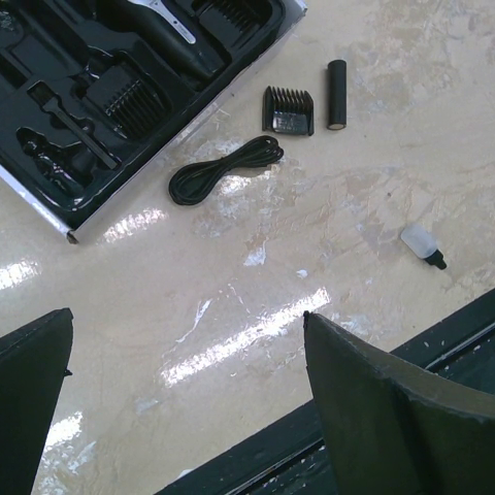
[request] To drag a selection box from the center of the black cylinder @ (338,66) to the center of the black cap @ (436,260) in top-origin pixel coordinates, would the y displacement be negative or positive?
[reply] Positive
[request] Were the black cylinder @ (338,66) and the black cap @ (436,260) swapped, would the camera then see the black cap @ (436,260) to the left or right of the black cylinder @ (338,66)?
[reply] Left
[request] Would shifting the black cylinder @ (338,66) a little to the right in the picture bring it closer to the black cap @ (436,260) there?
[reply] Yes
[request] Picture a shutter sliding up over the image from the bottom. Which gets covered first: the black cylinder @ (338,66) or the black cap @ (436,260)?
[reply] The black cap
